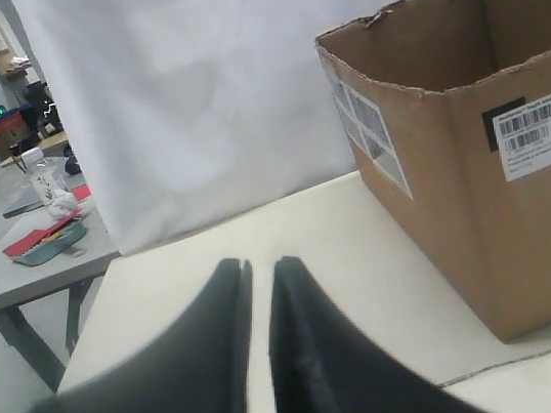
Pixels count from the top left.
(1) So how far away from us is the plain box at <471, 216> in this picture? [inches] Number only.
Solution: 12.9
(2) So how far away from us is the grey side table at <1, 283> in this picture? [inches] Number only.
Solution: 31.1
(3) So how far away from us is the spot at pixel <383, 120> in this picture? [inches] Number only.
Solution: 15.4
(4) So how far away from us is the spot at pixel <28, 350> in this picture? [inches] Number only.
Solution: 33.7
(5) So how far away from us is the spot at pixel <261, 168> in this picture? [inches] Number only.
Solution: 27.4
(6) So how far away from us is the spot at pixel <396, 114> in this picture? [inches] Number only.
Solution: 14.1
